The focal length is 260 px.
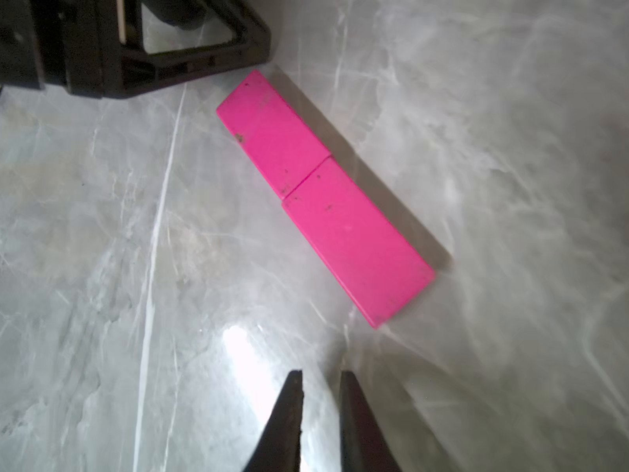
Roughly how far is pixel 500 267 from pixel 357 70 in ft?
0.341

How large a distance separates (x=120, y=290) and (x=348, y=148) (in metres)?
0.143

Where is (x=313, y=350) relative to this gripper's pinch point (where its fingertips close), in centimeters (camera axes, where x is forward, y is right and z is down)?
(1.8, -0.3, -0.5)

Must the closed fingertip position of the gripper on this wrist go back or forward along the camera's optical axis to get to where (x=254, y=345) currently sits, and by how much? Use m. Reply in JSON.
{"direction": "forward", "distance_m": 0.026}

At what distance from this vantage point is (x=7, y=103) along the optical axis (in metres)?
0.214

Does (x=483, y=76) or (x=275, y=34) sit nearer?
(x=483, y=76)

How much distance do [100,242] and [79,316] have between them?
1.60 inches

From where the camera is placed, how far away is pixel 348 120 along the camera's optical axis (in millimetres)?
126

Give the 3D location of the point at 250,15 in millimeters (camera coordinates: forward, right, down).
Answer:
(124, -30, -96)

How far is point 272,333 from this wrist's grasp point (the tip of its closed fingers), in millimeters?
34

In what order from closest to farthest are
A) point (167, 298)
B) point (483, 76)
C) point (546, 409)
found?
point (546, 409) → point (483, 76) → point (167, 298)

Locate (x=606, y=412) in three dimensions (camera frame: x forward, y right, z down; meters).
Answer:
(0.083, 0.094, 0.053)

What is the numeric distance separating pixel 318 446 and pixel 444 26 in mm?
178

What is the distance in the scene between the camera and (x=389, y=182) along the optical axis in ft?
0.378

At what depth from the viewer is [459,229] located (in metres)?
0.104

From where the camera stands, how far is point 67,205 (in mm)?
174

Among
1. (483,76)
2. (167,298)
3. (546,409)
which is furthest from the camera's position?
(167,298)

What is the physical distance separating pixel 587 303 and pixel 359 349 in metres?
0.080

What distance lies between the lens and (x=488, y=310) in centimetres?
9.7

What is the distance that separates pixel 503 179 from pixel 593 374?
0.224 feet

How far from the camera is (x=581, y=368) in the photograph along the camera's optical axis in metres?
0.086

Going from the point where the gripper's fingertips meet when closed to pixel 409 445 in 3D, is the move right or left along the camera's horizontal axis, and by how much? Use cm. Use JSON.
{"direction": "right", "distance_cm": 3.3}

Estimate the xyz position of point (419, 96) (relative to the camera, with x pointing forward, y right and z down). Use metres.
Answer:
(0.117, 0.047, -0.058)

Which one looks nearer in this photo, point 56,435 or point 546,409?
point 546,409

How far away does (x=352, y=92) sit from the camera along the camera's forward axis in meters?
0.128

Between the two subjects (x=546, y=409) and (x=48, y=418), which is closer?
(x=546, y=409)

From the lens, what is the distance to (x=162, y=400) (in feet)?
0.429
